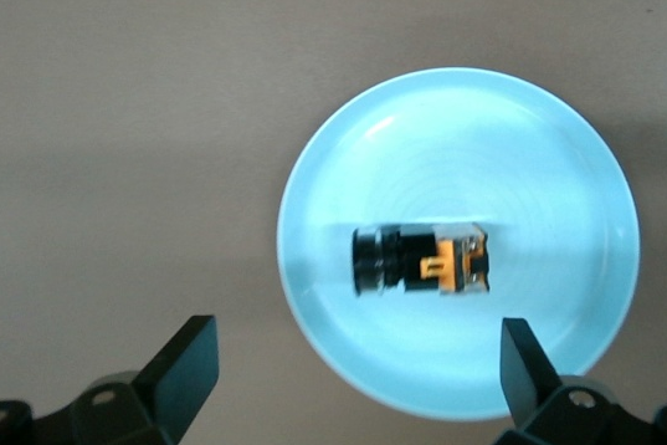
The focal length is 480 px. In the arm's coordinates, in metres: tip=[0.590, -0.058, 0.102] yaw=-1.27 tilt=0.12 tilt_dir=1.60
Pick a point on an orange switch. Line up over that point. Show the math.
Orange switch: pixel (419, 260)
Spot straight below the gripper: (384, 283)
Gap right in the picture: about 0.017 m
Gap up in the picture: about 0.011 m
Picture right, in the arm's axes = (cos(yaw), sin(yaw)) = (cos(-1.27), sin(-1.27)) = (0.296, -0.955)
Picture up, in the arm's axes = (-sin(yaw), cos(yaw)) = (0.955, 0.296)
Move = gap right * picture right + gap up * picture up = 0.017 * (0.296, -0.955) + 0.011 * (0.955, 0.296) = (0.016, -0.013) m
Target = tip + move = (0.590, -0.058) + (0.016, -0.013) = (0.606, -0.071) m
Distance to move = sqrt(0.016^2 + (-0.013)^2) = 0.021 m
Lined up before moving (within 0.02 m)? 0.021 >= 0.02, so no
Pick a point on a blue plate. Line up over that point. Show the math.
Blue plate: pixel (398, 182)
Spot straight below the gripper: (384, 283)
Gap right in the picture: about 0.004 m
Gap up in the picture: about 0.045 m
Picture right, in the arm's axes = (cos(yaw), sin(yaw)) = (cos(-1.27), sin(-1.27)) = (0.296, -0.955)
Picture up, in the arm's axes = (-sin(yaw), cos(yaw)) = (0.955, 0.296)
Move = gap right * picture right + gap up * picture up = 0.004 * (0.296, -0.955) + 0.045 * (0.955, 0.296) = (0.044, 0.009) m
Target = tip + move = (0.590, -0.058) + (0.044, 0.009) = (0.634, -0.049) m
Distance to move = sqrt(0.044^2 + 0.009^2) = 0.045 m
Lined up before moving (within 0.02 m)? 0.045 >= 0.02, so no
